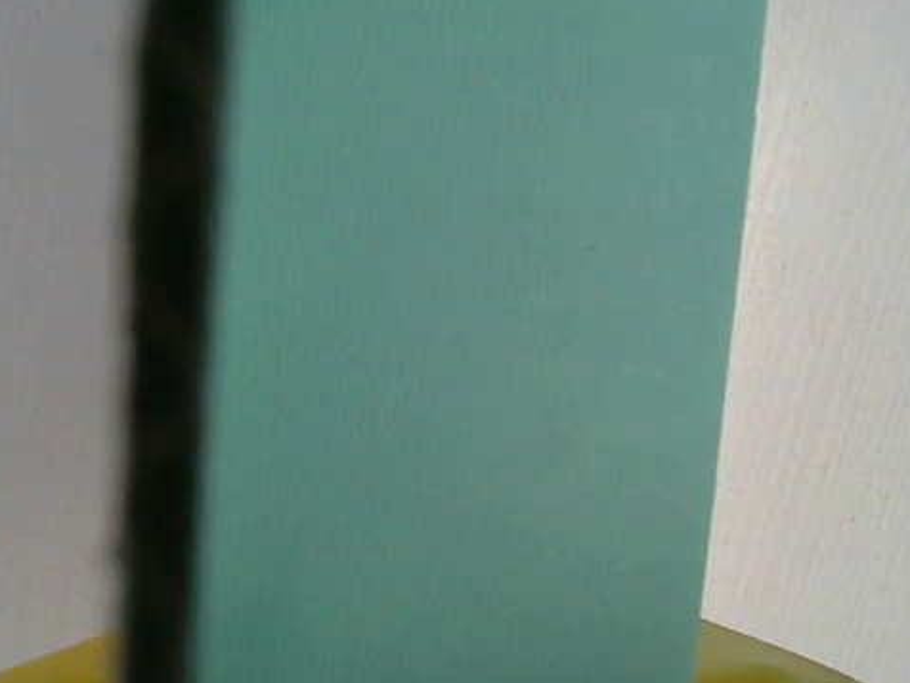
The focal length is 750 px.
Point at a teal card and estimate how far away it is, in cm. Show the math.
Position in the image: (490, 123)
Edge pixels: (216, 343), (724, 375)
Apparent size = √((724 - 216)² + (375 - 343)²) = 509 px
True size ≈ 4.1 cm
Depth = focal length × true size / apparent size = 750 × 4.1 / 509 = 6.0 cm
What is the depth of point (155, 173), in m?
0.15
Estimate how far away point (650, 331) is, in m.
0.06
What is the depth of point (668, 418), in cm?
6.2
